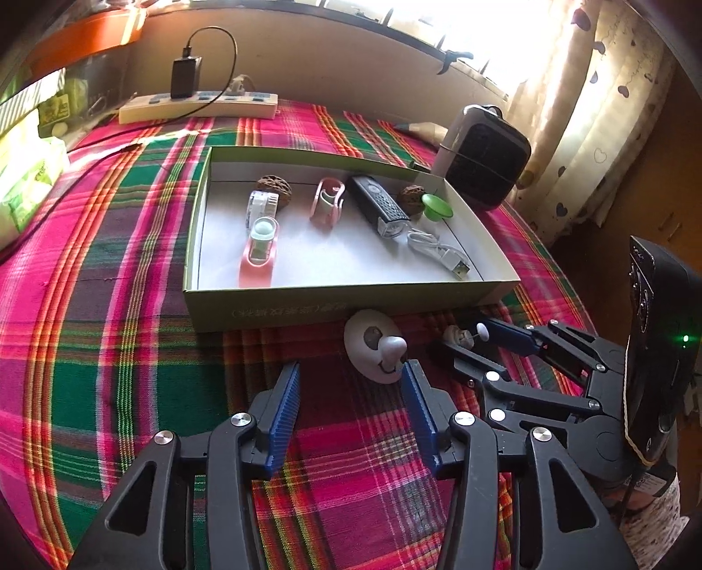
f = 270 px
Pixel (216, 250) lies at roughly 15.6 centimetres from the camera.
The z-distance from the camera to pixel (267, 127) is 29.5 centimetres.
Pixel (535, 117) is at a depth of 38.6 centimetres.
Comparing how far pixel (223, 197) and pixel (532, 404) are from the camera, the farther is pixel (223, 197).
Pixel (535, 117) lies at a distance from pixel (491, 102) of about 17.2 centimetres.
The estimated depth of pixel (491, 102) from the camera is 50.3 centimetres.
